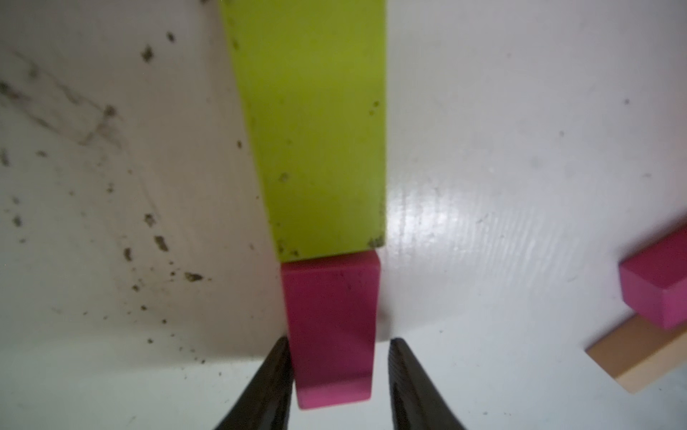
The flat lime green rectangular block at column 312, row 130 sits 50 mm from the camera.
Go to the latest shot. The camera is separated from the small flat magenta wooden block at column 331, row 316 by 72 mm.
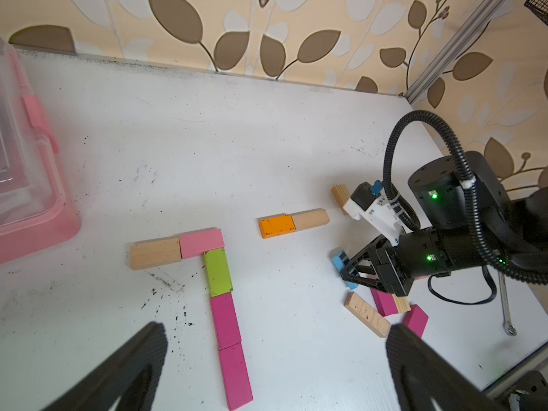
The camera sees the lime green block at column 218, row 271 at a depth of 323 mm.
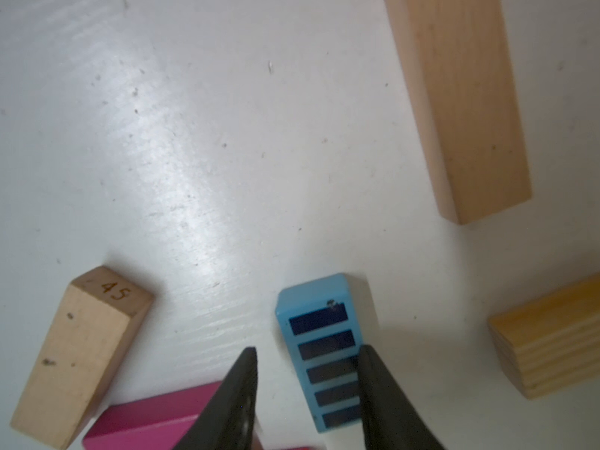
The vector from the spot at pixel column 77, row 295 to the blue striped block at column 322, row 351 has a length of 91 mm.
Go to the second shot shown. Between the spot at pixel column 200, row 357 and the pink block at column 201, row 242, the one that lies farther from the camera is the pink block at column 201, row 242.
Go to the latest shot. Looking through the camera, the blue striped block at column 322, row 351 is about 96 mm away.
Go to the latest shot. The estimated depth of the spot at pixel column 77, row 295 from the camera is 91 mm.
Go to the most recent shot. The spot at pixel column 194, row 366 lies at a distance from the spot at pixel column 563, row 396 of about 184 mm.
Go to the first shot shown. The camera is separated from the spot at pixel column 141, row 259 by 72 mm.
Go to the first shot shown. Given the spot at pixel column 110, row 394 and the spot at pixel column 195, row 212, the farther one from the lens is the spot at pixel column 110, row 394.
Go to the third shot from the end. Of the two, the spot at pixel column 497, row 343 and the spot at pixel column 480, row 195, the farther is the spot at pixel column 497, row 343.
